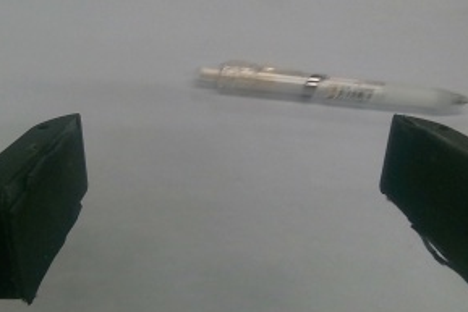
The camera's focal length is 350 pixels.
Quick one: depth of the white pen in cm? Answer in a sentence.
That's 18.3 centimeters.
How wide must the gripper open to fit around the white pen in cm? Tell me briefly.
1.5 centimeters, roughly.
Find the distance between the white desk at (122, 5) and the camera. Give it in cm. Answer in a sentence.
It's about 19.9 centimeters away.
